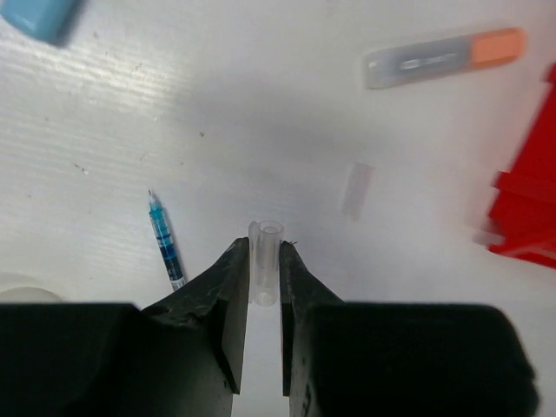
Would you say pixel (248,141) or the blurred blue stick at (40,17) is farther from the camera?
Pixel (248,141)
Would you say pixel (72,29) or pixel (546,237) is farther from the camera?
Pixel (546,237)
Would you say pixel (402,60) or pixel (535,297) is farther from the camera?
Pixel (535,297)
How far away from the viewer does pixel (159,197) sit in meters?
0.223m
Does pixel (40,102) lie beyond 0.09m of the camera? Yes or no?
Yes
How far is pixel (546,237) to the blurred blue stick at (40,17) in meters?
0.332m
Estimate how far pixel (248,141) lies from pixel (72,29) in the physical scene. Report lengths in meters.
0.115m
